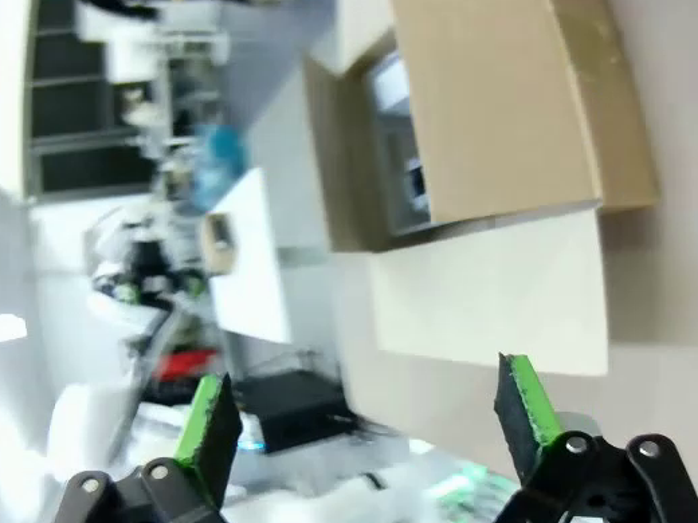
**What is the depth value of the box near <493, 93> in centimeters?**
36 centimetres

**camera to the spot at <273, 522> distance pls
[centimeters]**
72 centimetres

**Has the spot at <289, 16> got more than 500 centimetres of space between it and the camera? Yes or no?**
no

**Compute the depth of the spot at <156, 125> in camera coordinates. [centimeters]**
389 centimetres

